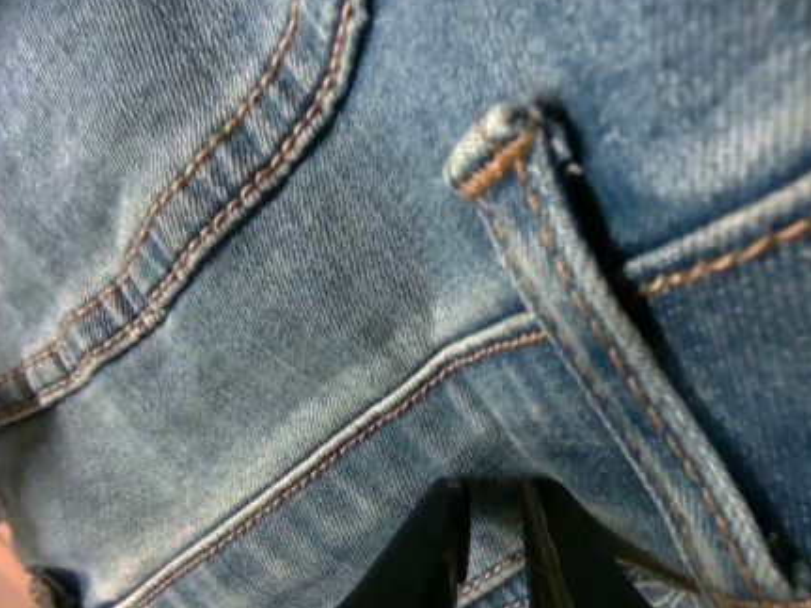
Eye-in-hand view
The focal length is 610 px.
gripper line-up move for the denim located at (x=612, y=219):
right 0.015m, then up 0.045m
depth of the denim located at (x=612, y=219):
0.081m
